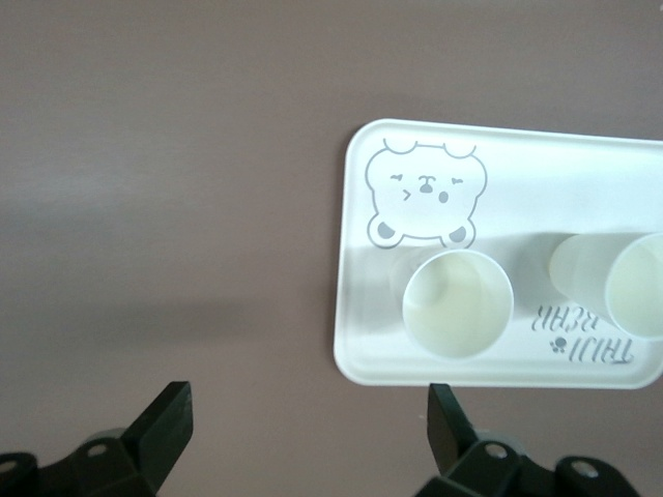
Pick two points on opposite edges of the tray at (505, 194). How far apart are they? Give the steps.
Physical size ≈ 22.6 cm
Edges: (498, 385), (502, 129)
Apparent size = √((502 - 498)² + (385 - 129)²) = 256 px
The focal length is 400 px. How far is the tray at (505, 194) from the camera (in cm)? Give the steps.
Depth = focal length × physical size / apparent size = 400 × 22.6 / 256 = 35.3 cm
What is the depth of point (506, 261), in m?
0.35
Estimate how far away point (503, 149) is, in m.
0.33
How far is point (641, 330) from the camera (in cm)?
29.1
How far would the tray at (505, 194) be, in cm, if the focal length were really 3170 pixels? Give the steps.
Depth = focal length × physical size / apparent size = 3170 × 22.6 / 256 = 279.9 cm
